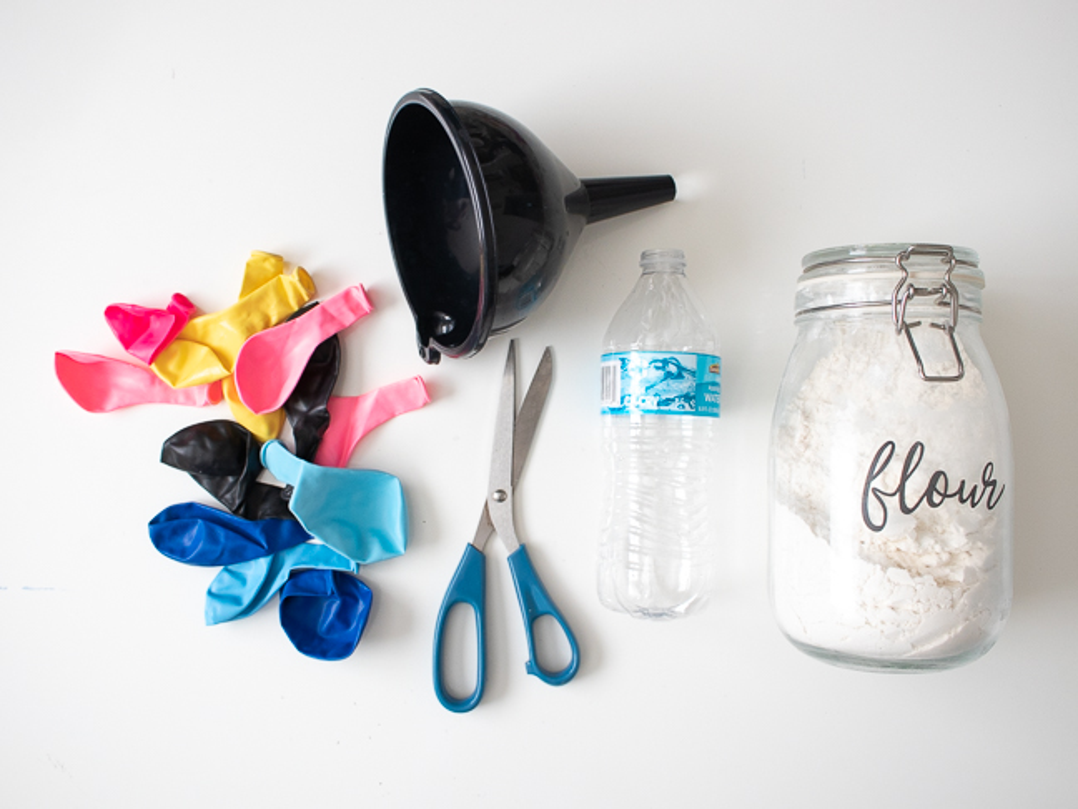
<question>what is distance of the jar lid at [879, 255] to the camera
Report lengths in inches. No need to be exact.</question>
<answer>18 in.</answer>
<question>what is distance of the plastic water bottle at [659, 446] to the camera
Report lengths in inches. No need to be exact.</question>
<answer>21 in.</answer>
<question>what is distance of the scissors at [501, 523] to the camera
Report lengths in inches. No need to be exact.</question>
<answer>20 in.</answer>
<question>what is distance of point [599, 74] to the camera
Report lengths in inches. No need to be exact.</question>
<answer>21 in.</answer>
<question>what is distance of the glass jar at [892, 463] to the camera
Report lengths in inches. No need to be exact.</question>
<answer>16 in.</answer>
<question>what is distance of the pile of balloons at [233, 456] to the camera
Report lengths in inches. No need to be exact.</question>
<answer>21 in.</answer>
